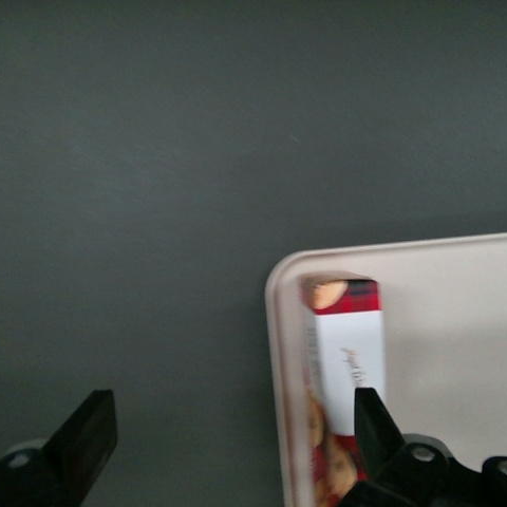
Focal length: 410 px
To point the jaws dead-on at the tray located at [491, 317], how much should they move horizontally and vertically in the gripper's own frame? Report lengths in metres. right by 0.211 metres, then down by 0.029 metres
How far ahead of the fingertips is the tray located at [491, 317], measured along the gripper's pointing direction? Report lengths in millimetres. 183 millimetres
